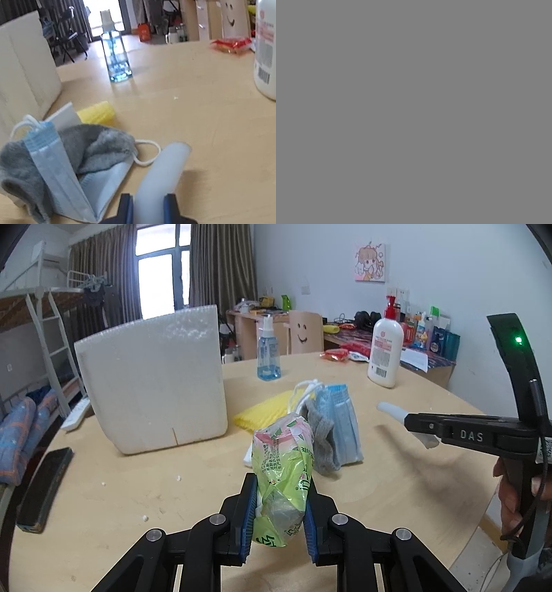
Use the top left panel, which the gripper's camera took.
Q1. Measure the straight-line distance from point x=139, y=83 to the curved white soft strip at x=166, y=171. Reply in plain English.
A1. approx 0.250 metres

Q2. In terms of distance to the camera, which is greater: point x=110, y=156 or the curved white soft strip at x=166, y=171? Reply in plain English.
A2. point x=110, y=156

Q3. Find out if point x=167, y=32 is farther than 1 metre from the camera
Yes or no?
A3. Yes.

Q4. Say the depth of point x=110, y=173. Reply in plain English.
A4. I'd say 0.202 metres.

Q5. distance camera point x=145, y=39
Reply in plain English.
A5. Point x=145, y=39 sits about 3.150 metres away.

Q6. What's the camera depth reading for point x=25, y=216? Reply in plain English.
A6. Approximately 0.187 metres.

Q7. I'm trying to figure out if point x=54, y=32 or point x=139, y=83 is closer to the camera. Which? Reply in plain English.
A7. Point x=139, y=83, it seems.

